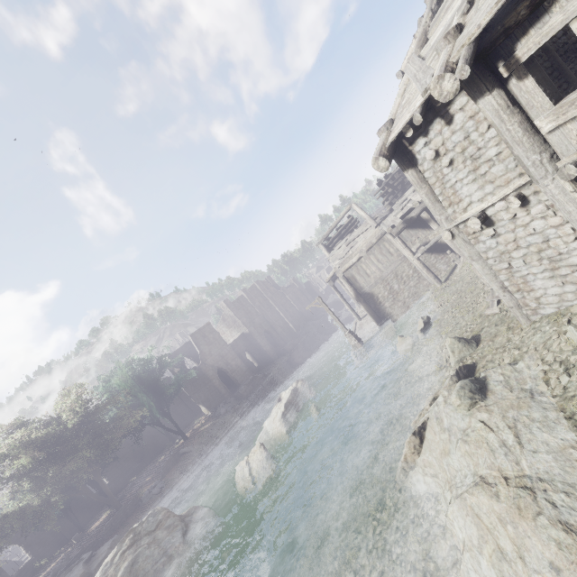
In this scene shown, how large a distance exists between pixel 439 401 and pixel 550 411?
2.74 m

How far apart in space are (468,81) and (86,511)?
159ft

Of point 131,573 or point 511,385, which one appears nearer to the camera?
point 511,385

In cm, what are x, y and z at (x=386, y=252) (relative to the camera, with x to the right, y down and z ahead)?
(763, -278, 2250)

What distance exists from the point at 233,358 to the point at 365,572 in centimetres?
3595

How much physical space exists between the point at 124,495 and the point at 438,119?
38.7 m

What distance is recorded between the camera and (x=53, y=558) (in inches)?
1075

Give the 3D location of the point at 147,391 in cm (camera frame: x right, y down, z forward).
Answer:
(-1606, 1175, 3284)

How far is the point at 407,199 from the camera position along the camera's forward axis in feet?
70.3

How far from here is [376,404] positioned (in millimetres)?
13977

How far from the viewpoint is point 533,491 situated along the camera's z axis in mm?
4758

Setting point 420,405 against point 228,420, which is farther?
point 228,420

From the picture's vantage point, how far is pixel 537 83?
17.2 feet

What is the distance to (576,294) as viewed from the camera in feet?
22.1

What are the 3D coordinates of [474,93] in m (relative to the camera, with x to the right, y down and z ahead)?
(3.78, -3.96, 5.86)

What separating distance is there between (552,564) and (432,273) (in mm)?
17639

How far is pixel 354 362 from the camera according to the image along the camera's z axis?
72.7 ft

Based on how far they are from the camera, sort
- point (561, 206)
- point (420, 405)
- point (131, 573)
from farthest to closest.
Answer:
point (131, 573) > point (420, 405) > point (561, 206)

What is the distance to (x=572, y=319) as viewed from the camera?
21.5ft

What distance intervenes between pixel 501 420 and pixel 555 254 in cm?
394

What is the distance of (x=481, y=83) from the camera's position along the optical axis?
569 centimetres

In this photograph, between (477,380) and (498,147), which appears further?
(477,380)

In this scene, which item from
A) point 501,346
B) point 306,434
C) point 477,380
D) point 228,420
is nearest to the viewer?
point 477,380
